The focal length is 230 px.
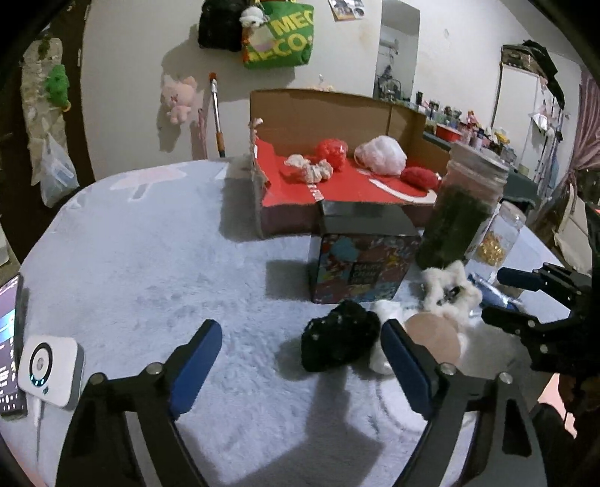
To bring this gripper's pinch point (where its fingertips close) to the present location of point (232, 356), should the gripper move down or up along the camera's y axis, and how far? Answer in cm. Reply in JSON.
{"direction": "down", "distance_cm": 2.5}

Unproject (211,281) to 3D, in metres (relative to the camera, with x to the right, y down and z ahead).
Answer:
(-0.070, 0.017, 0.173)

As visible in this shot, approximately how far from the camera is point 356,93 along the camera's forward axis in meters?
1.04

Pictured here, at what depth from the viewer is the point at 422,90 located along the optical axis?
3.437 feet

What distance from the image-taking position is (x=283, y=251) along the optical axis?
20.5cm

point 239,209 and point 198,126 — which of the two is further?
point 198,126

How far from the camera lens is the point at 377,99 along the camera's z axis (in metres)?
0.35

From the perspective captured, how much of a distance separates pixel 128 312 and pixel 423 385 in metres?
0.19

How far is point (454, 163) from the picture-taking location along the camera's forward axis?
5.67 inches

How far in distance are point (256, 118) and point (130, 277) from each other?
31.3 centimetres

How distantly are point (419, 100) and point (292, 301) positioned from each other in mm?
1612

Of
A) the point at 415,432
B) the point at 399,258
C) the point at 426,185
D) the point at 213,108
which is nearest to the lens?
the point at 415,432

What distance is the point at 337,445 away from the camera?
0.09m

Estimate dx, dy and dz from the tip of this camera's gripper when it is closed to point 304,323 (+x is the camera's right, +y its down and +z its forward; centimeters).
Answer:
(0.3, 0.8, 2.3)

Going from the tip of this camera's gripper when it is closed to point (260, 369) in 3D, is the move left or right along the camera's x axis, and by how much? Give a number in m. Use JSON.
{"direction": "left", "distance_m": 0.024}

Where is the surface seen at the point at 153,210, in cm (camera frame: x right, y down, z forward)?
(-18.9, -6.3, 24.6)

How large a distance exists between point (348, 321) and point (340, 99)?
0.41m

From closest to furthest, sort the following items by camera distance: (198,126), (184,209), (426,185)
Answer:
(184,209)
(426,185)
(198,126)

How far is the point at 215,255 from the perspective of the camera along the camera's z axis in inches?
7.72

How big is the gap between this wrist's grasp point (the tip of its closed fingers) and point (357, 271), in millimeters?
50

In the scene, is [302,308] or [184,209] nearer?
[302,308]

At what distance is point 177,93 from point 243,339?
47.09 inches

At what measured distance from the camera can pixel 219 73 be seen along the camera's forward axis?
0.82 metres

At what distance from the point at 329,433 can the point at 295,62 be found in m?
1.21

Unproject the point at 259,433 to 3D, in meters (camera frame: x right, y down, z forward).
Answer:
(-0.022, 0.093, 0.096)

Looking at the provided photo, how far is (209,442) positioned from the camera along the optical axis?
8.7 cm

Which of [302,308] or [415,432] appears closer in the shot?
[415,432]
